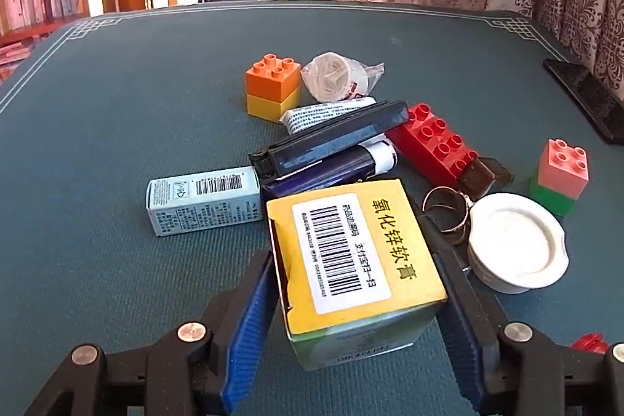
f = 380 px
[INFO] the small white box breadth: 0.031m
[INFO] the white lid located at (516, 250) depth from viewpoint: 0.193m
